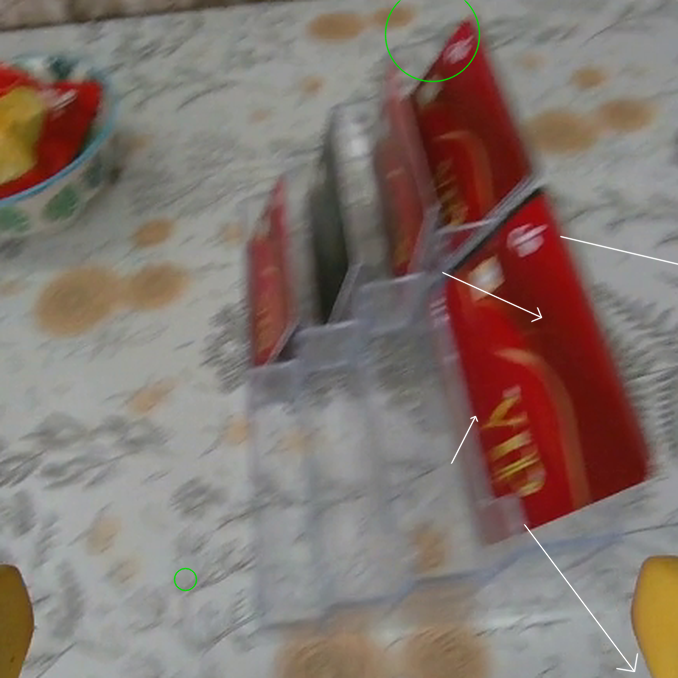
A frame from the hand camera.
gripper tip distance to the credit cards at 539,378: 9.2 centimeters
